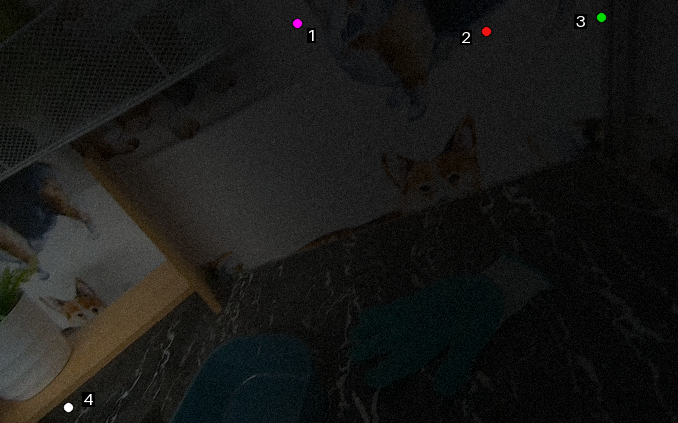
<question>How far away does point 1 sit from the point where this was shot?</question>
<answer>18.5 inches</answer>
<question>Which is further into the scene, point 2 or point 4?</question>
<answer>point 4</answer>
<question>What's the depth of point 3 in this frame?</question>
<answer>17.7 inches</answer>
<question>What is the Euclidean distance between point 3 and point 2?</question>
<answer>5.4 inches</answer>
